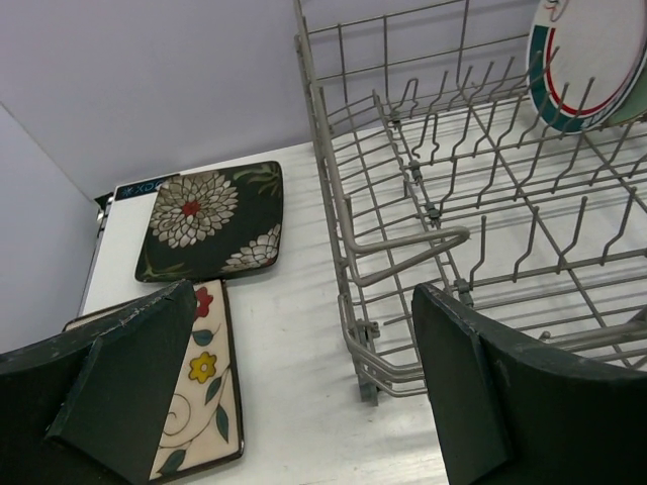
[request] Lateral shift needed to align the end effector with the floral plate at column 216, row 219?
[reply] 13.6 centimetres to the left to line up with the floral plate at column 216, row 219.
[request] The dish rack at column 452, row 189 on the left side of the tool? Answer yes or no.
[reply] no
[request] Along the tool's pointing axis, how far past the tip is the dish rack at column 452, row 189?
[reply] Something like 29.0 centimetres.
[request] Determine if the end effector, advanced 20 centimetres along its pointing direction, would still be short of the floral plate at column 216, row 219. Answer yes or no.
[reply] yes
